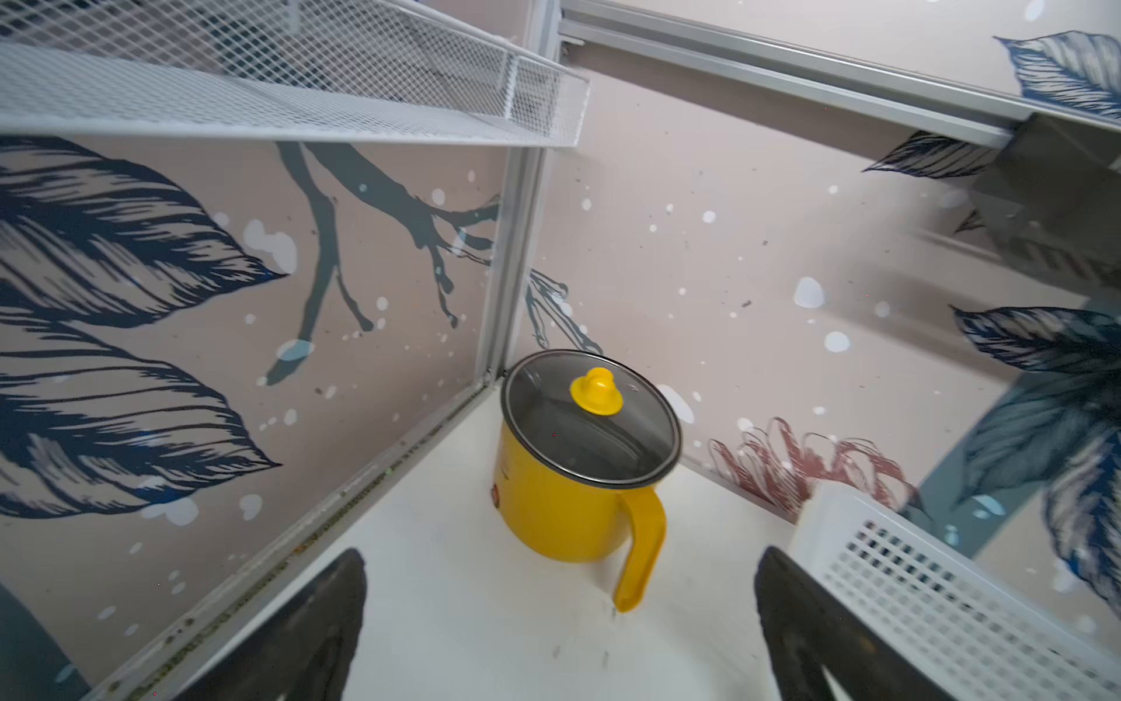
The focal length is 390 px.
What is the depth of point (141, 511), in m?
0.257
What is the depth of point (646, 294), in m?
0.506
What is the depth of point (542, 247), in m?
0.539
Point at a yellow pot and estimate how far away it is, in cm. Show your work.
Pixel: (589, 448)
Edge pixels: (497, 463), (654, 491)
Size in pixels = sqrt((654 - 497)**2 + (491 - 463)**2) = 159 px
Real size ~ 13.7 cm
Distance = focal length * real size / size in pixels = 390 * 13.7 / 159 = 33.6 cm
